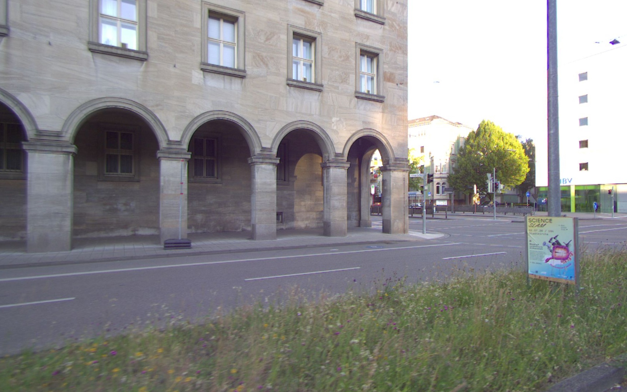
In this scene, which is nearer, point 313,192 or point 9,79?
point 9,79

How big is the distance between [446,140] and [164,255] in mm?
64987

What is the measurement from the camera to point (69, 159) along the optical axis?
39.9 ft

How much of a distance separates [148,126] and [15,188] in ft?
18.7

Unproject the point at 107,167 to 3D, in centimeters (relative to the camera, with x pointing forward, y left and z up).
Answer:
(1552, 888, 119)

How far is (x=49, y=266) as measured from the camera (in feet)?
31.1

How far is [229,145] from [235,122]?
3307mm

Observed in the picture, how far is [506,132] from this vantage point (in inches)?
2359

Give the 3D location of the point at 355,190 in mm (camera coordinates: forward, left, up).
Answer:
(21288, -2533, 348)

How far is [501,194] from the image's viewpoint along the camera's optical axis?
246 ft

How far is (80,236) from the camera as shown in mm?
14374

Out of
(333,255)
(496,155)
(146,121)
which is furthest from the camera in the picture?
(496,155)

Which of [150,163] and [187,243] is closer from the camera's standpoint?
[187,243]

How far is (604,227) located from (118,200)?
25.7m

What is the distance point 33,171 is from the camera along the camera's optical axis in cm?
1132

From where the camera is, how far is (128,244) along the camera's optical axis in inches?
496

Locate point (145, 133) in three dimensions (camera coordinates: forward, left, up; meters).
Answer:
(15.95, 7.45, 2.66)

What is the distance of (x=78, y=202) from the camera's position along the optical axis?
14773mm

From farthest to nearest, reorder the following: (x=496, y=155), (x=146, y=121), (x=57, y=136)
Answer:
1. (x=496, y=155)
2. (x=146, y=121)
3. (x=57, y=136)

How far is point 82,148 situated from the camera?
14.9 meters

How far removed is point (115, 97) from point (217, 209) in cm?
677

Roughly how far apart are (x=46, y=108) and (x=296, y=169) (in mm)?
11087

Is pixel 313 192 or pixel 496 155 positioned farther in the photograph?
pixel 496 155
